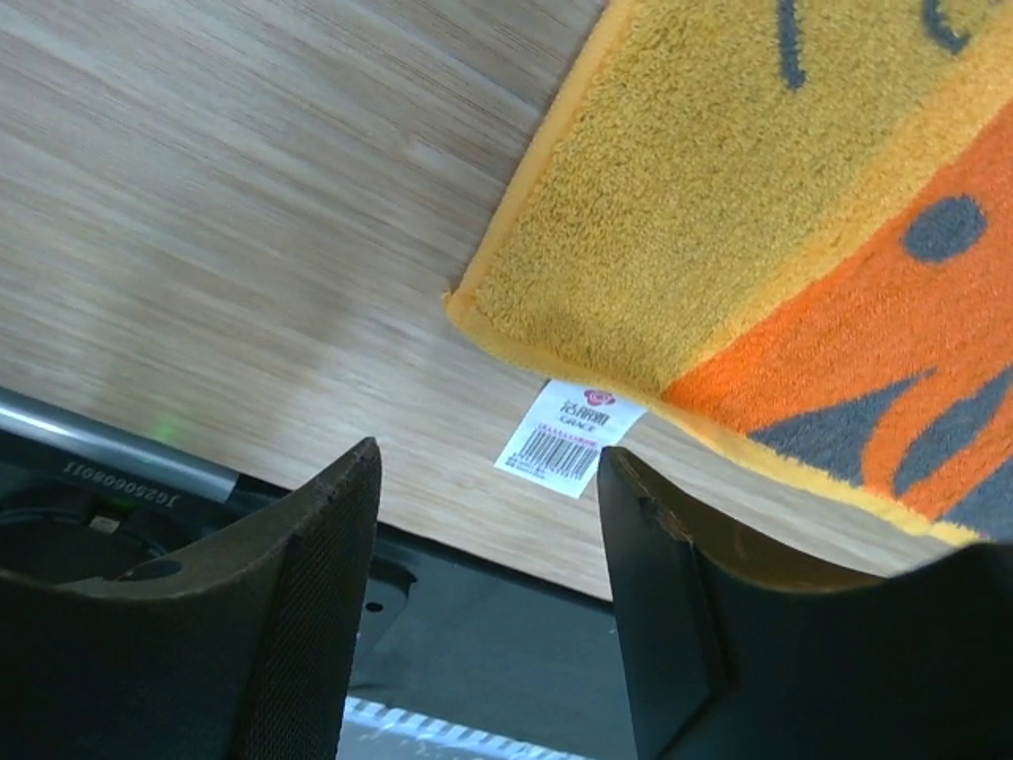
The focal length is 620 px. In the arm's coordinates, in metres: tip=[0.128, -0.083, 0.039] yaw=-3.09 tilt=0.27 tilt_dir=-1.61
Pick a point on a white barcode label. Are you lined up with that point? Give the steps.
White barcode label: at (554, 450)
Where the gripper would land: (492, 383)
Error right in the picture ≈ 0.019 m
Error up in the picture ≈ -0.025 m
Picture right, in the arm's axes = (cos(yaw), sin(yaw)) = (cos(-3.09), sin(-3.09)) = (-0.999, -0.052)
Picture up, in the arm's axes = (-sin(yaw), cos(yaw)) = (0.052, -0.999)
Move = error right × picture right + error up × picture up = 0.019 × (-0.999, -0.052) + (-0.025) × (0.052, -0.999) = (-0.020, 0.024) m
Target = tip + move = (0.128, -0.083) + (-0.020, 0.024) = (0.108, -0.059) m
Length of the move = √((-0.020)² + 0.024²) = 0.031 m
Lined up (within 0.02 m)? 0.031 ≥ 0.02, so no
